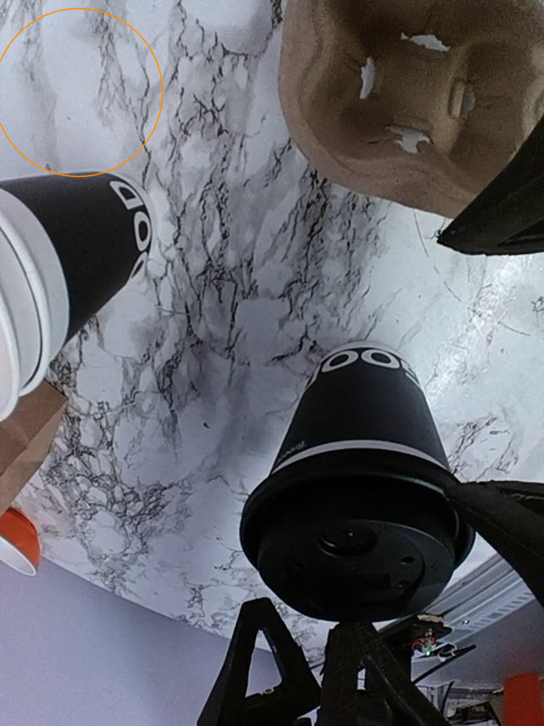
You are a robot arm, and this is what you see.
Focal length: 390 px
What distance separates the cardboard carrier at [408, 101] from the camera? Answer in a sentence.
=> It's about 13.7 cm away.
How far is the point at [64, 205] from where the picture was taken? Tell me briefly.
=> Around 12.3 cm.
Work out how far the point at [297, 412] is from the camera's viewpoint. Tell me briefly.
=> Looks like 17.0 cm.
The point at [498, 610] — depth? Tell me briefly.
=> 34.6 cm, roughly.
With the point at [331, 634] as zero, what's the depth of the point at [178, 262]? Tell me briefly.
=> By about 9.7 cm.
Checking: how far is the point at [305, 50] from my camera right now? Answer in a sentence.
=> The camera is 10.4 cm from the point at [305, 50].
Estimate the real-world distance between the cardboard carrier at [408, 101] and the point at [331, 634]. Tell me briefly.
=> Looks like 21.4 cm.
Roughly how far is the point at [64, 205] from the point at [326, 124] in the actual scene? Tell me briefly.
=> Best guess: 10.3 cm.
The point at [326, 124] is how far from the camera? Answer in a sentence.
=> Its depth is about 12.7 cm.
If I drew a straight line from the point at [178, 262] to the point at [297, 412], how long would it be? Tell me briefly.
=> About 10.7 cm, straight-line.
